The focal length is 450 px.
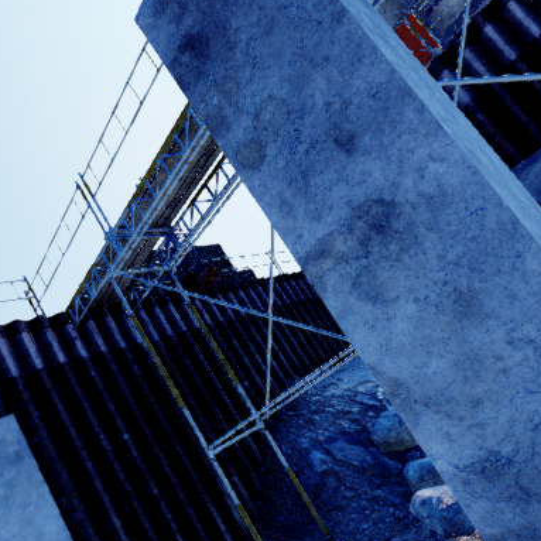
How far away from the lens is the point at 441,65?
34.0 feet

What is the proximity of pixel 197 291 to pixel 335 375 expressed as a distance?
5.21m

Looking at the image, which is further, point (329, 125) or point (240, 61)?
point (240, 61)

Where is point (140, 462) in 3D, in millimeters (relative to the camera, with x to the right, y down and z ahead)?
(-2748, 4079, 9023)

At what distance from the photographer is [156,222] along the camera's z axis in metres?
9.49

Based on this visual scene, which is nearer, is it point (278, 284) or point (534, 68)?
point (534, 68)

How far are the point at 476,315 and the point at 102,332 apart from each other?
34.8 feet

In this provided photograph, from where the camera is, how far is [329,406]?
12.5 meters

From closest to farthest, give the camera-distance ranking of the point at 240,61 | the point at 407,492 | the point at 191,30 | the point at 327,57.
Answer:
the point at 327,57, the point at 240,61, the point at 191,30, the point at 407,492

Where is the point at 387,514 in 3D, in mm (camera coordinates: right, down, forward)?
(2255, 4707, 8154)

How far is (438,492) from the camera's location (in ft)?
19.8

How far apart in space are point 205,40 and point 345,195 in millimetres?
814

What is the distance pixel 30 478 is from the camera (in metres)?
4.45

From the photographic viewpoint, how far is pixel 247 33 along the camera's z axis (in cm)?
166

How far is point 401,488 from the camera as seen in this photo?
8810 millimetres

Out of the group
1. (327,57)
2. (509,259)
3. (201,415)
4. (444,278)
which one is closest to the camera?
(509,259)

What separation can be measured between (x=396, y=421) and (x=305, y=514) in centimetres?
293

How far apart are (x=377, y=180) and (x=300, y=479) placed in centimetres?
1040

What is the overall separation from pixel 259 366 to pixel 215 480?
4036 mm

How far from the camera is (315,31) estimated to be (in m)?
1.50

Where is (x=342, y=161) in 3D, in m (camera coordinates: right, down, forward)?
(0.22, -0.33, 1.48)

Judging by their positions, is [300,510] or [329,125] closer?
[329,125]

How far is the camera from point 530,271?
1181 millimetres
